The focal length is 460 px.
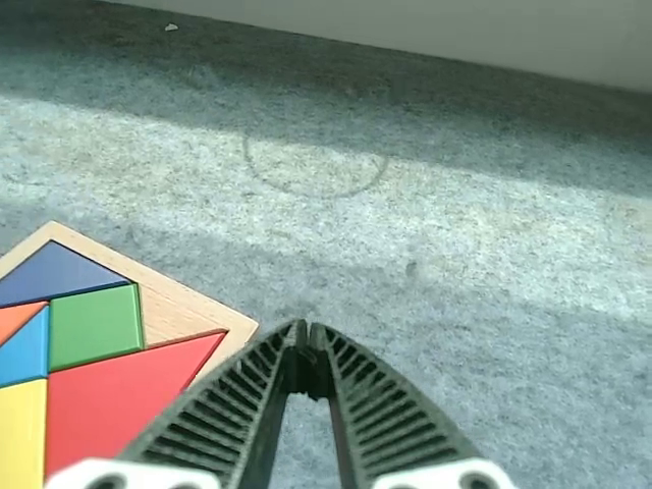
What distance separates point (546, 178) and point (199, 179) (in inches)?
8.86

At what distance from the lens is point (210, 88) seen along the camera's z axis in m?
0.336

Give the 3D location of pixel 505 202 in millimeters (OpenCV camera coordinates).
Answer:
(105, -27, 289)

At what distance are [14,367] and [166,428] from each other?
5.23 inches

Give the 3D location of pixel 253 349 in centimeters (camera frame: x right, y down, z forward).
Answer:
(-2.0, 2.5, 11.0)

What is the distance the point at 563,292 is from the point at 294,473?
6.54 inches

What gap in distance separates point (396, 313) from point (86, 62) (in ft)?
0.966

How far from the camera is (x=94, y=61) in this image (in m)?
0.341

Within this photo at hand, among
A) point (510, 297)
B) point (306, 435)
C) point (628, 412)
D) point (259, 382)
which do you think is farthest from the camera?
point (510, 297)

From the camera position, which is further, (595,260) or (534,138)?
(534,138)

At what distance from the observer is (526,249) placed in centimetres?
26.4

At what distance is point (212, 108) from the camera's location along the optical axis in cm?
31.9

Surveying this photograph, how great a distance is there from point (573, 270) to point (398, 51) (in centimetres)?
25.1

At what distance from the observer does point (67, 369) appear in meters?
0.179

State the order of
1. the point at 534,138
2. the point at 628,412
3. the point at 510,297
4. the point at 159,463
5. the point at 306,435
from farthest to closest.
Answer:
the point at 534,138
the point at 510,297
the point at 628,412
the point at 306,435
the point at 159,463

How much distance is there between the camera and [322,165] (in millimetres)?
293

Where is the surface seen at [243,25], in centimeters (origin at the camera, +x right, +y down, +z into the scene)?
(-8.3, -19.2, 40.5)

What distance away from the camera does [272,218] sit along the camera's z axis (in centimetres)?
25.7

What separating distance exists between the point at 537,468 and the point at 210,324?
5.73 inches

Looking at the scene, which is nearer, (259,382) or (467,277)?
(259,382)

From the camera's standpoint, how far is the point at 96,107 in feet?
0.998

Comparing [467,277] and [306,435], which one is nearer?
[306,435]

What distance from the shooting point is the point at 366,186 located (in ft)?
0.931
